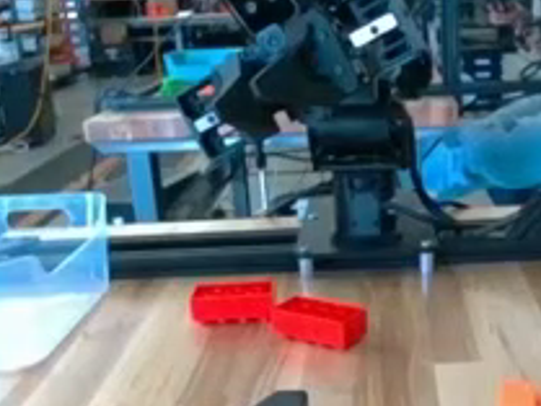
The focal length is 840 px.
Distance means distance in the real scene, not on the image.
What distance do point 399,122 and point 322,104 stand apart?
10.3cm

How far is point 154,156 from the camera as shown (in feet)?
6.201

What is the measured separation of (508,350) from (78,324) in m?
0.339

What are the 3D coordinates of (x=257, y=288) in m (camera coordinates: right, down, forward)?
(-0.009, 0.068, 0.664)

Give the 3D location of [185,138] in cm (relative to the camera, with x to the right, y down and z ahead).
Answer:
(-17.2, -13.1, 182.5)

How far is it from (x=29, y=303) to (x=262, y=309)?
167 millimetres

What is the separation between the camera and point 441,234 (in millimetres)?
755

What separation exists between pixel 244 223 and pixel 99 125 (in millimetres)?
1021

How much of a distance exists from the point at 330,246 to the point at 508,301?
0.581ft

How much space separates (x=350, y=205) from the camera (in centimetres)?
75.2

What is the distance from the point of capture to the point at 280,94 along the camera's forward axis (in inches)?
24.27

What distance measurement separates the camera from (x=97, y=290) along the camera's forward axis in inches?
28.82

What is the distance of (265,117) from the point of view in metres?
0.631

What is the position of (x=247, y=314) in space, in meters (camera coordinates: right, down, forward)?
(-0.017, 0.087, 0.655)

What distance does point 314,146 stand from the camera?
0.730m

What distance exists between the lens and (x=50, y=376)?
59.6 centimetres

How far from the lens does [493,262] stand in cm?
74.0

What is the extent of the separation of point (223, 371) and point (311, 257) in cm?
19.6
